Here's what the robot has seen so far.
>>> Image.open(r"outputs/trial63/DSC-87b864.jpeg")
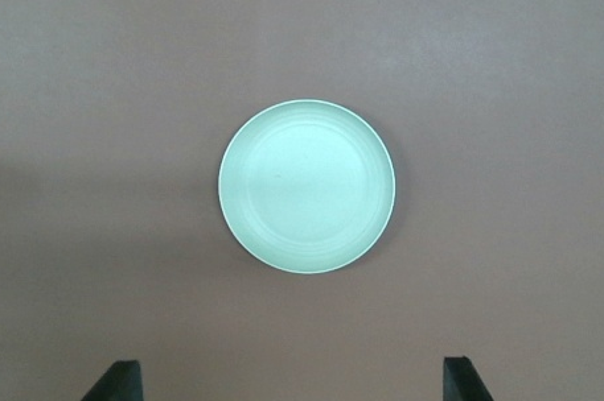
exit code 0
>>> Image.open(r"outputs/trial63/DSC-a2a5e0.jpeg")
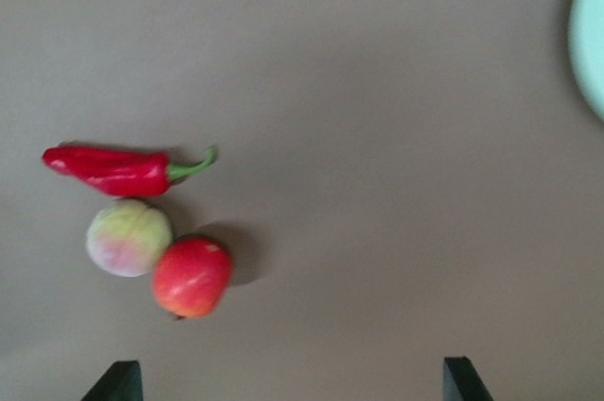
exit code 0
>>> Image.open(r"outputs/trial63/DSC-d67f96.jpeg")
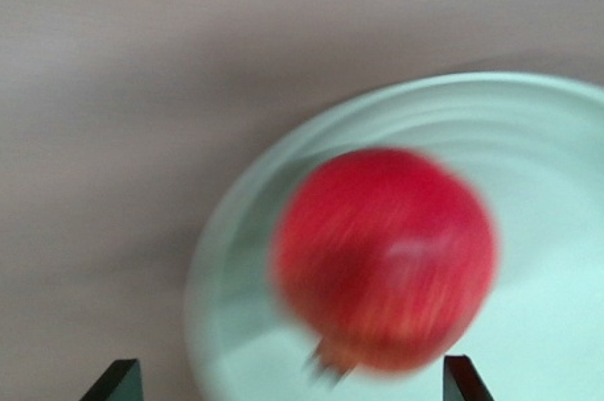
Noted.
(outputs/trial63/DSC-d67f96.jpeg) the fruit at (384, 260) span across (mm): 74
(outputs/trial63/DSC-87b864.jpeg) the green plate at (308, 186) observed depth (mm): 666
